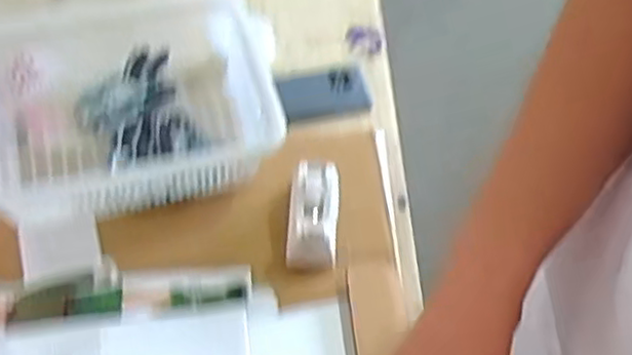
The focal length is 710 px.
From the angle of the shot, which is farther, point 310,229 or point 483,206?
point 310,229

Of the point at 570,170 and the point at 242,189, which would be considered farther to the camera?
the point at 242,189

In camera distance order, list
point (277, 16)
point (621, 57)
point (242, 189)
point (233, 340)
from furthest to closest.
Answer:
point (277, 16) → point (242, 189) → point (233, 340) → point (621, 57)

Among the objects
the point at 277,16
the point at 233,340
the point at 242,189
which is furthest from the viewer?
the point at 277,16

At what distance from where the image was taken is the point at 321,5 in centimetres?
117.8

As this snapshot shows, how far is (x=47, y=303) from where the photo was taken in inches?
30.56

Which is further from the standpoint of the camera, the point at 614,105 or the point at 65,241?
the point at 65,241

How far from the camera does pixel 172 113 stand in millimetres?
918

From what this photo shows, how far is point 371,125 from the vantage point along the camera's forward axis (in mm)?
931

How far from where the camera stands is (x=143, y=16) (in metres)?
0.913

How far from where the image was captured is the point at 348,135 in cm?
91.7

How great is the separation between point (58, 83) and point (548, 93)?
2.372 feet

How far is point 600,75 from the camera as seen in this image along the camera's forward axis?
367 mm

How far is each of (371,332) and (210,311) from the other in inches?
7.02

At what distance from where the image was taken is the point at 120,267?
814mm

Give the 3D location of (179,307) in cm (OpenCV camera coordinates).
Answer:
(-15.1, 14.4, 77.9)

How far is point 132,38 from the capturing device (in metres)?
0.929

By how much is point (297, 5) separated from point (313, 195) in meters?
0.480

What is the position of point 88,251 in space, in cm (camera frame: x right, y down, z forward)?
(-26.6, 8.7, 83.0)

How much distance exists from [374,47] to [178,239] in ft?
1.302

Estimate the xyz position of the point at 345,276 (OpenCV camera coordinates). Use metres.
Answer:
(0.033, 0.113, 0.804)

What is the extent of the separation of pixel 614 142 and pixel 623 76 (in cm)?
3.4
